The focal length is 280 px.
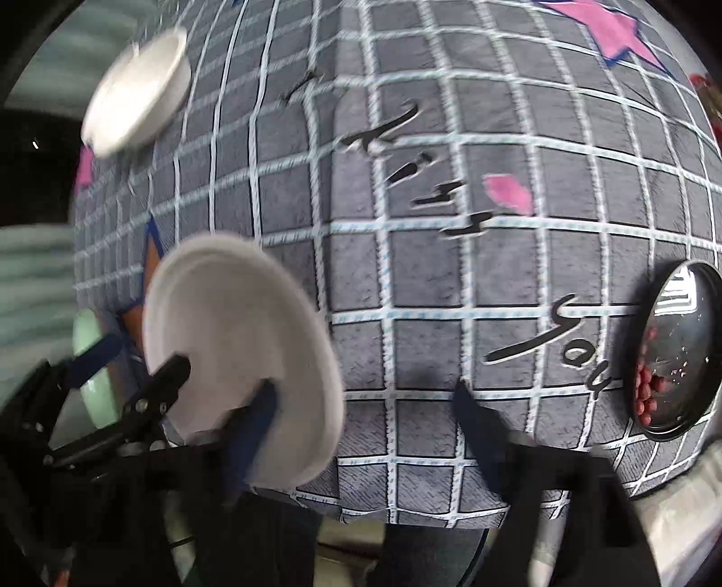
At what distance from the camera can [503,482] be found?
6.0cm

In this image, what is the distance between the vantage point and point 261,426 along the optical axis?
83 mm

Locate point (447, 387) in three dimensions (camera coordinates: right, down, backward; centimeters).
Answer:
(3.9, 3.9, -12.1)

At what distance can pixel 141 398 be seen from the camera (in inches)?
2.83

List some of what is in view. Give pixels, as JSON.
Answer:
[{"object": "tilted white round foam plate", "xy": [238, 352]}]

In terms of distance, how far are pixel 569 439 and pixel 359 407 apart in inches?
4.71

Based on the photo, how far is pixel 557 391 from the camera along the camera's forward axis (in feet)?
0.350

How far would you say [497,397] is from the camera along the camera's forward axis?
11.5 cm

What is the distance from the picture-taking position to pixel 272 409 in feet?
0.303

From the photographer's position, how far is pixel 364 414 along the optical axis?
0.132 meters

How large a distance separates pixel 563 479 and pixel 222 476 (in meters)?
0.097

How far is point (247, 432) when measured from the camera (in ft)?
0.243

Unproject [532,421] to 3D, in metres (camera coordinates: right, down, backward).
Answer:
(0.085, 0.059, -0.112)
